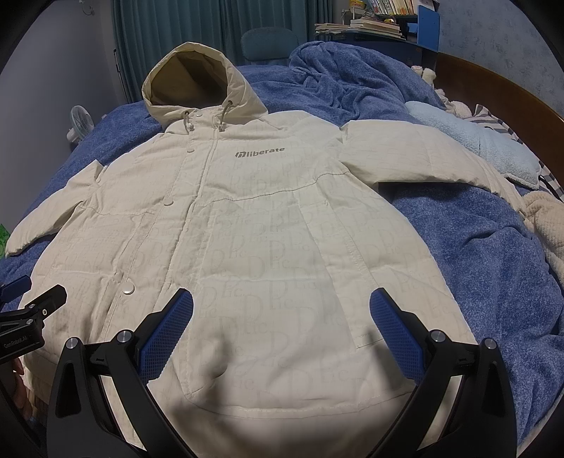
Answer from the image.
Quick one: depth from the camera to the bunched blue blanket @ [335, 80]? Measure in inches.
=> Around 23.3 inches
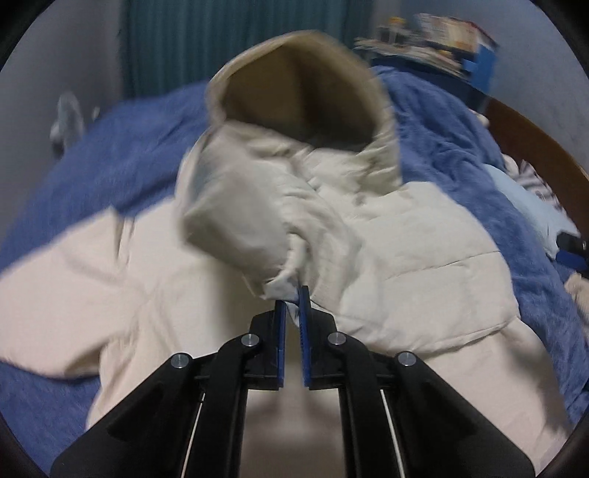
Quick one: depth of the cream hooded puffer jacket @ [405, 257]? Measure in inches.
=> Around 10.2 inches
